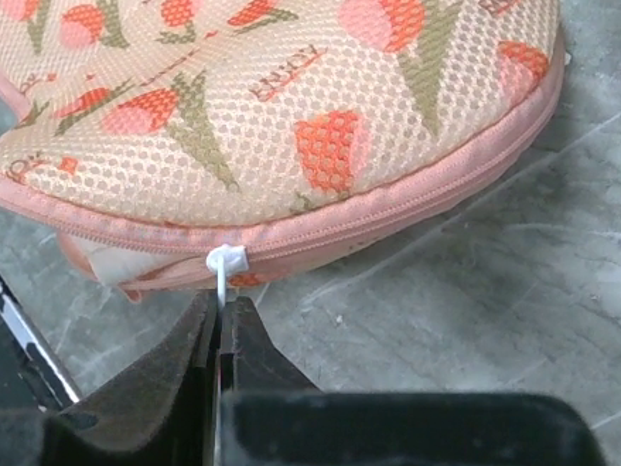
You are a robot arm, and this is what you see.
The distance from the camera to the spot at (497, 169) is 0.16 m.
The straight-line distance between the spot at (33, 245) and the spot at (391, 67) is 0.23 m.
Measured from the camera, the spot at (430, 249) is 0.22 m away.
